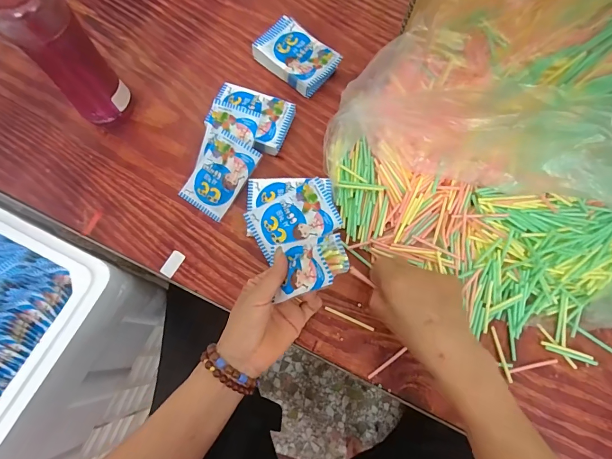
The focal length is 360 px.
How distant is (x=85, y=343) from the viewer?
42.9 centimetres

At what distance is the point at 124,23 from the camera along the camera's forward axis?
549mm

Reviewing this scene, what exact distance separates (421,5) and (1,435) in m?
0.644

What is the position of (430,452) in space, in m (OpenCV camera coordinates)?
(0.174, 0.312, 0.498)

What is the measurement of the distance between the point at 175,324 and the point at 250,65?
0.424 metres

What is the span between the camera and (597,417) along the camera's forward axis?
0.400 metres

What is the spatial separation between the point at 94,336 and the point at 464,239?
472 millimetres

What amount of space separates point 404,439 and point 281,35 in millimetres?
612

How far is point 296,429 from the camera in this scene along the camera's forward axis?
3.076 ft

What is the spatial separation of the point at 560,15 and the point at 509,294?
0.336 meters

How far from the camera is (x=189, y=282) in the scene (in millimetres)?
438

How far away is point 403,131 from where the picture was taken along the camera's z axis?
0.440m

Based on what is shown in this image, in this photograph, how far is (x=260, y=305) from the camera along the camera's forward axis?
1.196 feet

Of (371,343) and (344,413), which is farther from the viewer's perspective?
(344,413)

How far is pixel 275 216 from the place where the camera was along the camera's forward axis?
43.4 centimetres

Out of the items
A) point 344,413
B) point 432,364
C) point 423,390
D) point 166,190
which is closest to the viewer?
point 432,364

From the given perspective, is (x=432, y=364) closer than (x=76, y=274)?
Yes

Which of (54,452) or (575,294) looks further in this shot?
(54,452)

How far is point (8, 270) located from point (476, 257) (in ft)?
2.170

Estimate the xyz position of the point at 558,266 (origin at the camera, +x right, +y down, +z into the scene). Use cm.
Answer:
(28.7, 4.2, 40.8)

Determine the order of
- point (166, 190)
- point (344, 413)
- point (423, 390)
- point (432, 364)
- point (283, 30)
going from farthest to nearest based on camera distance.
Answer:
point (344, 413), point (283, 30), point (166, 190), point (423, 390), point (432, 364)

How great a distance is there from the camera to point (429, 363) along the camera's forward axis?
12.41 inches

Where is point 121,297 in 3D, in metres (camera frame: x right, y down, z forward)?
(-0.239, 0.089, 0.464)
